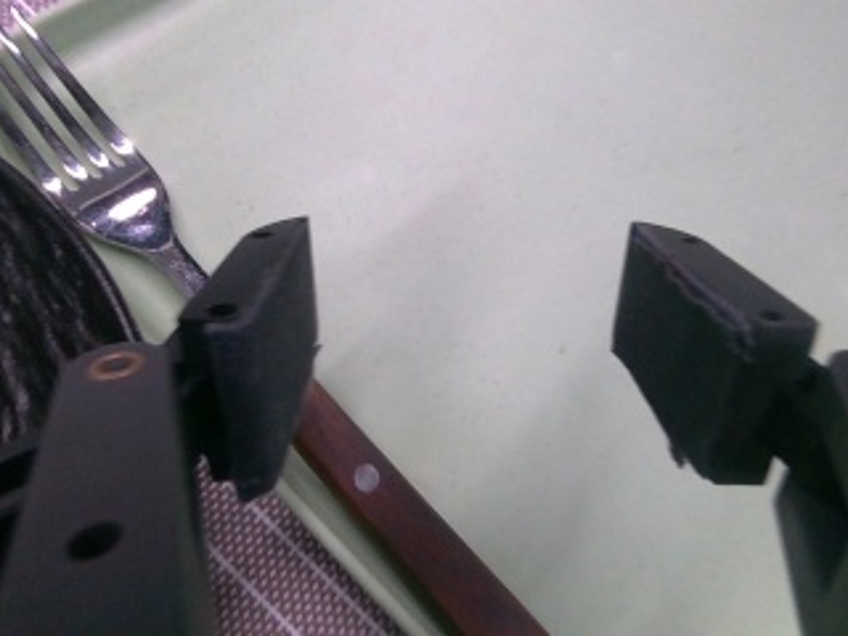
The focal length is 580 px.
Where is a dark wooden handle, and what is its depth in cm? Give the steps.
Pixel: (478, 605)
Endpoints: (385, 547), (430, 506)
Apparent size = sqrt((430 - 385)^2 + (547 - 506)^2) = 61 px
Physical size: about 1.3 cm
Distance = focal length * physical size / apparent size = 580 * 1.3 / 61 = 12.4 cm
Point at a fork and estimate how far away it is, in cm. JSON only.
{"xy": [107, 192], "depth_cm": 14.8}
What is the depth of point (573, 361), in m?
0.16
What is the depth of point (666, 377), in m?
0.10
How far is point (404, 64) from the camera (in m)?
0.18
